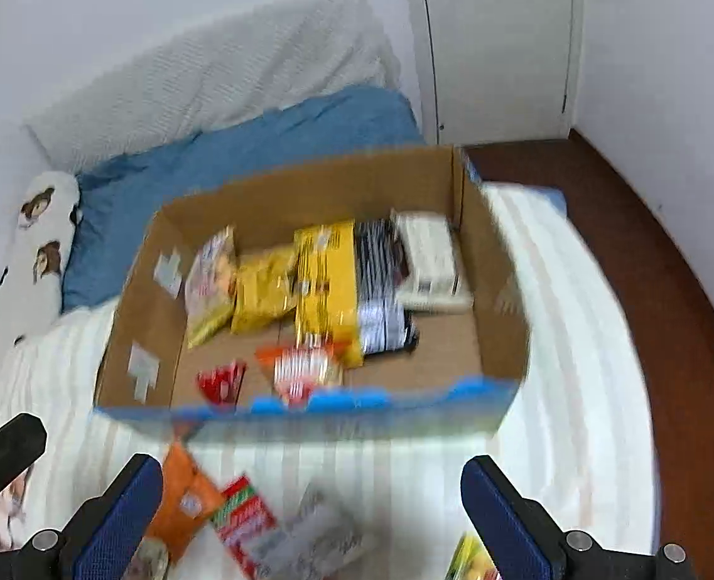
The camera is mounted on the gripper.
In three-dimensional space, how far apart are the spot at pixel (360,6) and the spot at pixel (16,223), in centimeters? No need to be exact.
about 151 centimeters

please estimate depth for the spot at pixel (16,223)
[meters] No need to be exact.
about 1.02 meters

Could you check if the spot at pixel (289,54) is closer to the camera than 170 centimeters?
yes

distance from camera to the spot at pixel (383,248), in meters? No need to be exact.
about 0.38 meters

